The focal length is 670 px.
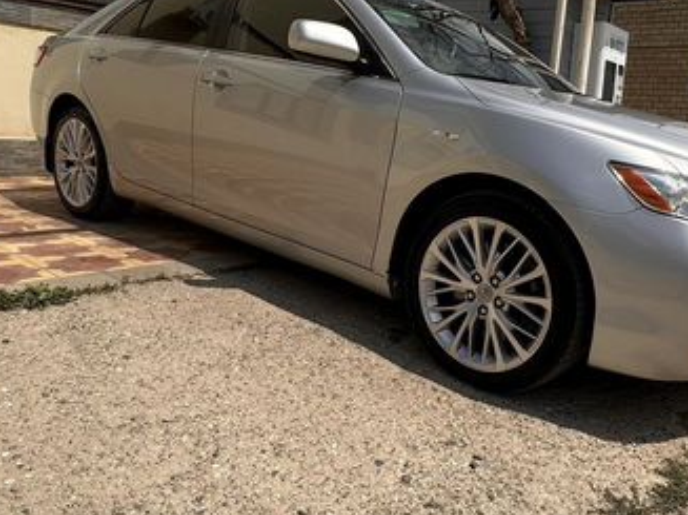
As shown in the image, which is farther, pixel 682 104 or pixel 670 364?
pixel 682 104

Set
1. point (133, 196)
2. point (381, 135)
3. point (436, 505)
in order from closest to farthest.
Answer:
point (436, 505) < point (381, 135) < point (133, 196)

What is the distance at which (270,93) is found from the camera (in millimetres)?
3164

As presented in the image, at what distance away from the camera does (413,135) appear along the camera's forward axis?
2624 millimetres

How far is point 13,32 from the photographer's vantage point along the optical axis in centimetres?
647

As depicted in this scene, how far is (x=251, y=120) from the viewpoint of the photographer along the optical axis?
3.23 metres

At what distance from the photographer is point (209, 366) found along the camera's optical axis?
8.40ft

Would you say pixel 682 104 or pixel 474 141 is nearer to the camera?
pixel 474 141

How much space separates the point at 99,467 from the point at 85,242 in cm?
232

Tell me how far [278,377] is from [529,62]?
229cm

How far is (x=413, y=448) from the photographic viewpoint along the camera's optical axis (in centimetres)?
207

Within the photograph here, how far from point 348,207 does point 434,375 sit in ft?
2.60

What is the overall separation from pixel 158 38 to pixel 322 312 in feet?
6.08

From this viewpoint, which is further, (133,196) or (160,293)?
(133,196)

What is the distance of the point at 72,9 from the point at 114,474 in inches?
237

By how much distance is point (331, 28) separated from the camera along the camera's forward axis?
2800 mm

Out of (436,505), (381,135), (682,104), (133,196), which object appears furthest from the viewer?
(682,104)

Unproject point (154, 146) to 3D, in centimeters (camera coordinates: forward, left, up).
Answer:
(381, 97, 60)

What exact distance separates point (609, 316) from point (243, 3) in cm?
244

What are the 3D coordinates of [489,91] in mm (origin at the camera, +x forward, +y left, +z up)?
(2589, -584, 659)

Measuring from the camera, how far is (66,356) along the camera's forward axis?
259cm

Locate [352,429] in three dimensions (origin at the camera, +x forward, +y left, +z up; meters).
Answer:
(2.16, -0.04, -0.54)

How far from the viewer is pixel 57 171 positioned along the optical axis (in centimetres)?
473
